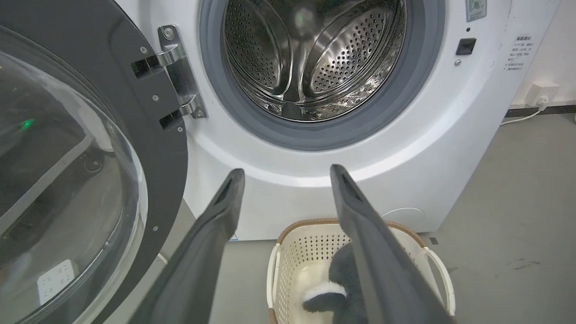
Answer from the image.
Distance, the spot at pixel 116,83 to the spot at pixel 153,106 in inches? Tell me briefly. My estimate is 2.1 in.
In this picture, how far from the camera is the spot at pixel 153,106 in inches? Tell me briefly. Maybe 12.4 in.
Distance of the spot at pixel 172,121 from the lens in inches? Tell me briefly. Its depth is about 13.8 in.
what is distance of the spot at pixel 320,101 to the camera
Report lengths in inches. Tell me briefly. That's 19.0 in.
